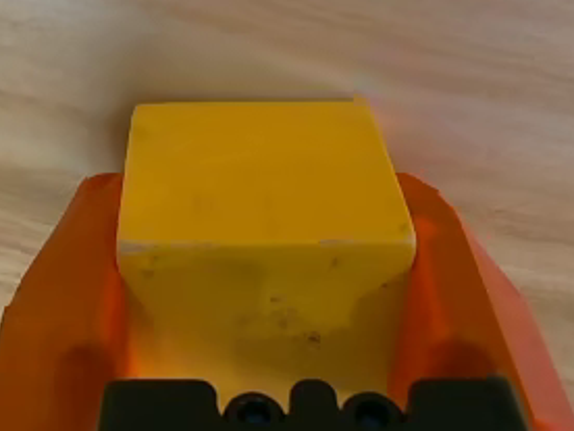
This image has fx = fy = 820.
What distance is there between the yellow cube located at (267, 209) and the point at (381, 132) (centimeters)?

3.7cm

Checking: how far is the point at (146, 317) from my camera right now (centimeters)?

12.1cm

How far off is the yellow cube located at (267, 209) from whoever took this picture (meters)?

0.117m

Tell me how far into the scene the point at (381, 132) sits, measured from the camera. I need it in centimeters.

14.5cm

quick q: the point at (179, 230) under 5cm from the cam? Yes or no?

no

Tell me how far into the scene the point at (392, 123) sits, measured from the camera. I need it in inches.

5.7in

